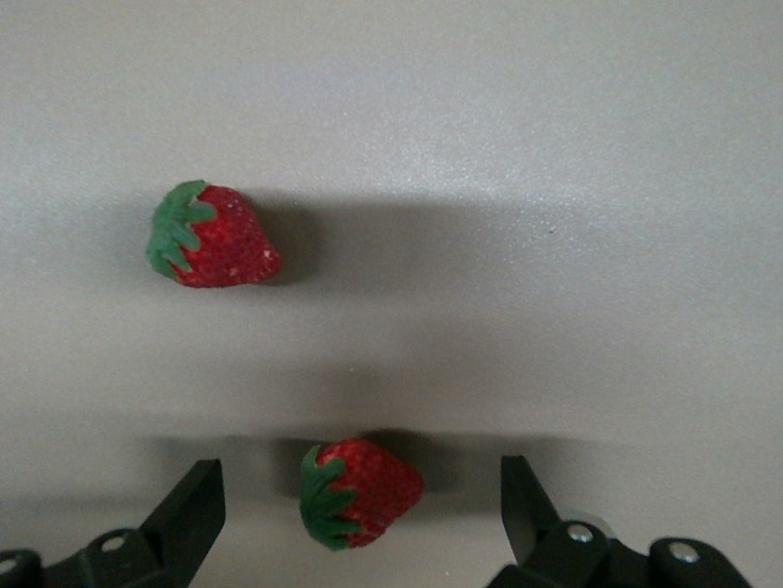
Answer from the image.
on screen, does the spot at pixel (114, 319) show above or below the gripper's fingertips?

above

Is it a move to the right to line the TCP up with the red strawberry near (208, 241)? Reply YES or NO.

NO

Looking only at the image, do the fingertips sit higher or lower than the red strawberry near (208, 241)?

lower

